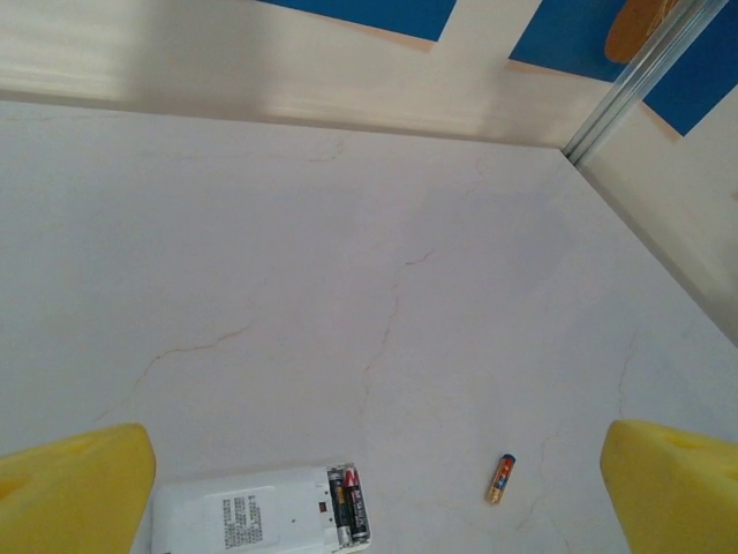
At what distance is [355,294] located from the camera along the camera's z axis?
0.421 meters

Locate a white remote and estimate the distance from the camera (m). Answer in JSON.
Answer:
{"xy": [242, 514], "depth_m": 0.259}

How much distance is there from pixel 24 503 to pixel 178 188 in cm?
40.2

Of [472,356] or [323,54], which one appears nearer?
[472,356]

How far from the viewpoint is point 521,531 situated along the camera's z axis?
331 millimetres

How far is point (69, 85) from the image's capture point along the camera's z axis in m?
0.444

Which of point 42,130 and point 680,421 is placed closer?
point 42,130

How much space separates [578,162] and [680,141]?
0.169 metres

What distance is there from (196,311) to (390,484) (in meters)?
0.193

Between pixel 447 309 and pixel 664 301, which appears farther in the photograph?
pixel 664 301

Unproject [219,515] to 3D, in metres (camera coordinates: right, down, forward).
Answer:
(-0.085, 0.135, 0.255)

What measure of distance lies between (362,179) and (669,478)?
1.612 feet

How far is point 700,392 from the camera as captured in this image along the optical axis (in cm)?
51.4

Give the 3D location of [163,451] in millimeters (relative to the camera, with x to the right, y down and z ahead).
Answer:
(-129, 109, 280)

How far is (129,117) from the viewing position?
0.462 metres

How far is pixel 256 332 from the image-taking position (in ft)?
1.173

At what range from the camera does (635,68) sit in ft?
2.399

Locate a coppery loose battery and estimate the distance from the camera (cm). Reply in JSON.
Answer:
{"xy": [499, 478], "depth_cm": 34.5}

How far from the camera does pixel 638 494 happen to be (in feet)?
0.272
